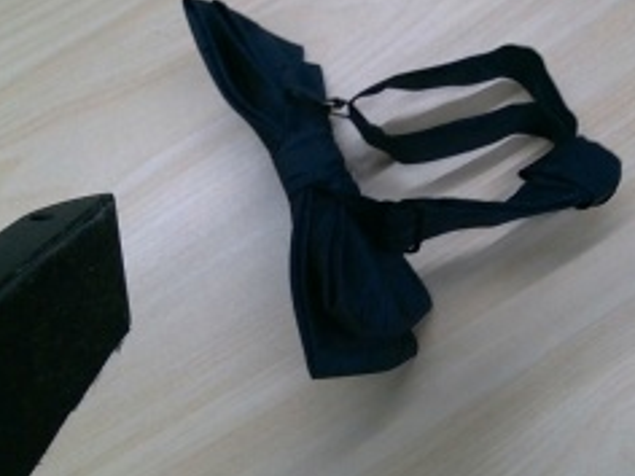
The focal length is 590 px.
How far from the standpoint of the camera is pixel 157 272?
195 mm

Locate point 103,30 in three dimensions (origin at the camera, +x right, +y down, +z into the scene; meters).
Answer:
(-0.079, -0.077, 0.222)

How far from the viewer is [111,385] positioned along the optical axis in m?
0.189

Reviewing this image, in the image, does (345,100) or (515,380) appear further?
(345,100)

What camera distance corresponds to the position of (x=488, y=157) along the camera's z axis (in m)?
0.182

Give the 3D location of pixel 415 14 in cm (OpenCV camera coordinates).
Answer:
(3.4, -7.8, 19.9)

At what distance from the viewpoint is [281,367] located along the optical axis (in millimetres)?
180

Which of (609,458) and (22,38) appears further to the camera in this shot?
(22,38)

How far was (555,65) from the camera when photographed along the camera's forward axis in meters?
0.185

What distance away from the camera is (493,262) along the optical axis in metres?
0.174

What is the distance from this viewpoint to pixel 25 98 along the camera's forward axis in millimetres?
221

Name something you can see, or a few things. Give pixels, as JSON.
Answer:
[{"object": "dark navy fabric bow tie", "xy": [353, 216]}]

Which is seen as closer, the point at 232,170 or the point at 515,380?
the point at 515,380

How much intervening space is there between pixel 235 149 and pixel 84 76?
67mm

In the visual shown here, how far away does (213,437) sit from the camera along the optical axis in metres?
0.179

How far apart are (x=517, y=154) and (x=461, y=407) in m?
0.080

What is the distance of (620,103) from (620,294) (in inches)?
2.43

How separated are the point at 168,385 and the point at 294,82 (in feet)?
0.328
